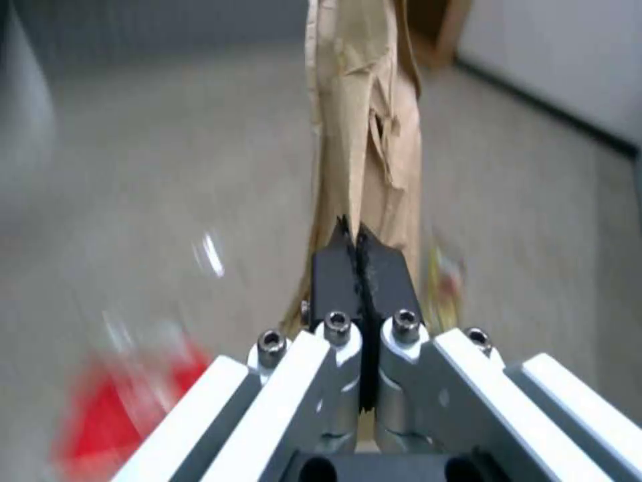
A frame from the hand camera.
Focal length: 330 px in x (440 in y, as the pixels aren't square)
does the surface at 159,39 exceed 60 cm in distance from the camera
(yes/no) Yes.
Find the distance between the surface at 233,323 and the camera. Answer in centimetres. Estimated at 47.7 cm.
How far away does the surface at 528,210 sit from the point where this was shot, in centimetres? 89.5 cm from the camera.
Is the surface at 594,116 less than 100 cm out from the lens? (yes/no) No.
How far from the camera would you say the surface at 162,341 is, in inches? Somewhere near 17.2 in.
